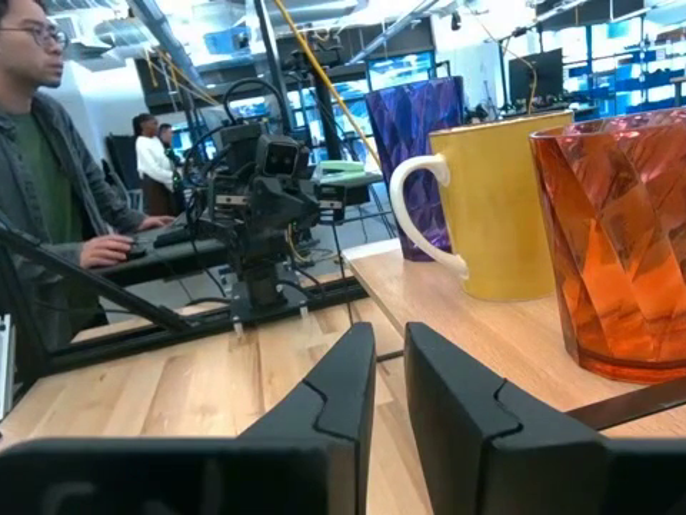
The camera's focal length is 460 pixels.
(1) Which is more close to camera, the orange cup near (x=648, y=245) or pixel (x=499, y=422)? Reply in plain English.
Solution: Looking at the orange cup near (x=648, y=245) and pixel (x=499, y=422), what sits nearer the lens is pixel (x=499, y=422).
(2) I want the one farther from the camera, pixel (x=116, y=392) or the handled mug near (x=498, y=200). Reply in plain English.
Solution: From the camera's viewpoint, the farther of pixel (x=116, y=392) and the handled mug near (x=498, y=200) is pixel (x=116, y=392).
(3) If I drew a straight line from the handled mug near (x=498, y=200) to the orange cup near (x=648, y=245), how long would it be? Reply in plain English.
Solution: A straight line from the handled mug near (x=498, y=200) to the orange cup near (x=648, y=245) would be 4in long.
(4) Determine whether pixel (x=93, y=326) or pixel (x=533, y=87) is closer to the camera. Reply in plain English.
Solution: Of pixel (x=93, y=326) and pixel (x=533, y=87), nearest the camera position is pixel (x=93, y=326).
(5) Which is closest to the camera between pixel (x=635, y=235) and pixel (x=596, y=20)? Reply in plain English.
Solution: In the comparison between pixel (x=635, y=235) and pixel (x=596, y=20), the closer to the camera is pixel (x=635, y=235).
